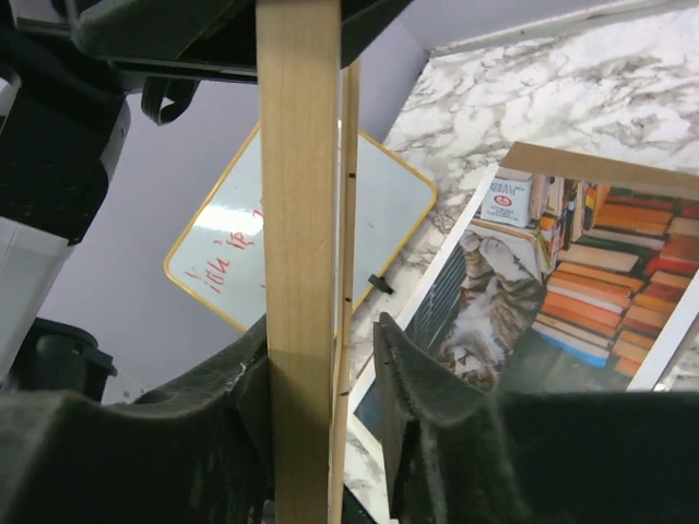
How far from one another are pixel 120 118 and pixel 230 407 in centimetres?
19.6

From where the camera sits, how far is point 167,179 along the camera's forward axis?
2.307 feet

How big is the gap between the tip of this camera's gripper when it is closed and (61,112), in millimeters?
148

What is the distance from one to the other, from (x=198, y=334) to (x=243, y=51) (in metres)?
0.752

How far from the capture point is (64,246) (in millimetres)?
227

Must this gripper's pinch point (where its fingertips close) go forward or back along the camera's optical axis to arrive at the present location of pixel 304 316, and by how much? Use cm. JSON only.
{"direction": "back", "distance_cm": 4.8}

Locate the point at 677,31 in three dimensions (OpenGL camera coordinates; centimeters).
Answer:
(37.7, 27.2, -49.2)

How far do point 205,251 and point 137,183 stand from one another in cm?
16.8

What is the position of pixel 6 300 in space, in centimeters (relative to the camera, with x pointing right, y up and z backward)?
(-20.8, -2.1, -25.3)

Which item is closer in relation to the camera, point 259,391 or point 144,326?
point 259,391

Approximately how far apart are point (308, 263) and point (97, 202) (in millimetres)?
167

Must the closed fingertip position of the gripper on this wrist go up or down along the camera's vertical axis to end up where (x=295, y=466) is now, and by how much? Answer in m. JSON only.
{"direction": "down", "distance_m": 0.032}

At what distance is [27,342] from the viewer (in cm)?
35.8

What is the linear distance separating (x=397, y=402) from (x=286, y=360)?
3.9 centimetres

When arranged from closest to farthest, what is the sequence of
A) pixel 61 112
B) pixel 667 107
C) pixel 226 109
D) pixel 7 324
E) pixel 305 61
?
pixel 305 61 → pixel 61 112 → pixel 7 324 → pixel 667 107 → pixel 226 109

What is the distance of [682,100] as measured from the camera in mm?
454

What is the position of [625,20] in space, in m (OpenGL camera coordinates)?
(0.355, 0.319, -0.551)

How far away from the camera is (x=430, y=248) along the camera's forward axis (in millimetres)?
625

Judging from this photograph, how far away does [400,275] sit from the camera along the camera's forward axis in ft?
2.118

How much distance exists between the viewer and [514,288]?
49.7 centimetres

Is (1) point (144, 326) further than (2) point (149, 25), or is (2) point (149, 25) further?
(1) point (144, 326)

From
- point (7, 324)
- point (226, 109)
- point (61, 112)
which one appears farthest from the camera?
point (226, 109)

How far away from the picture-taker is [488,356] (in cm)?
48.5

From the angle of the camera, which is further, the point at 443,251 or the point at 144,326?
the point at 144,326

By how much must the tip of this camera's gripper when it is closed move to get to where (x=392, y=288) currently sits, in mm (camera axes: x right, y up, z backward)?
(65, -16, -495)

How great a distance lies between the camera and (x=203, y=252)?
647mm

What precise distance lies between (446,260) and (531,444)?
0.572 metres
